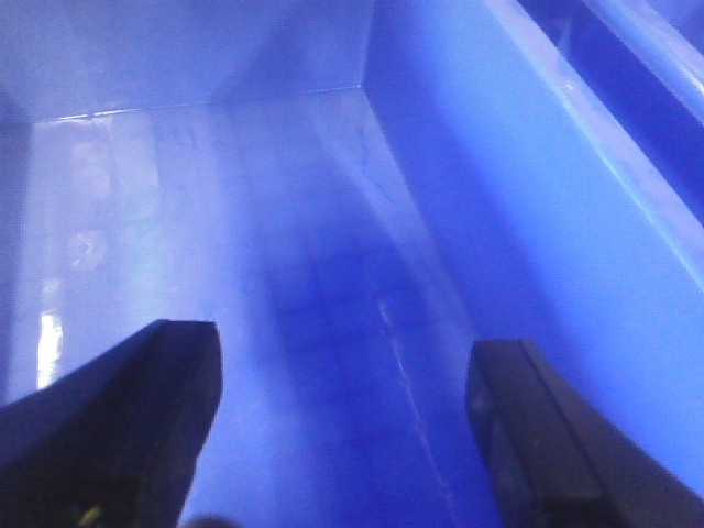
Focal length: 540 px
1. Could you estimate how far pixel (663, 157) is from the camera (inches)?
11.1 in
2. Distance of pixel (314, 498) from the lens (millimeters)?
290 mm
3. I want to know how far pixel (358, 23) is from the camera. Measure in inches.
17.1 in
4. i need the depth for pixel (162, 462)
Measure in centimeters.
7.8 cm
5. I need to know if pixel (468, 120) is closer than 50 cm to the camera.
Yep
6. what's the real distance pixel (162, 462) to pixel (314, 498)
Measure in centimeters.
23.8 cm
